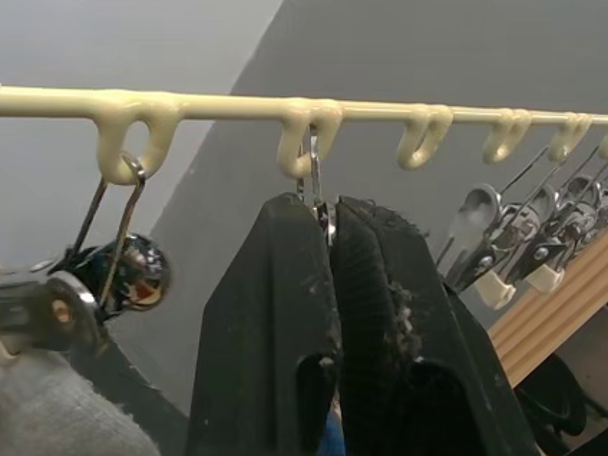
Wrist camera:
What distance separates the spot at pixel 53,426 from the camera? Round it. 16 cm
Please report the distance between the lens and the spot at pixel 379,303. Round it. 7 cm
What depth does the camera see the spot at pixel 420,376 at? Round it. 7 cm
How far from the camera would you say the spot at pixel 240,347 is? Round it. 6 cm
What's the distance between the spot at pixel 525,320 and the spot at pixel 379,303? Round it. 47 cm
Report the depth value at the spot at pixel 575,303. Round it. 48 cm
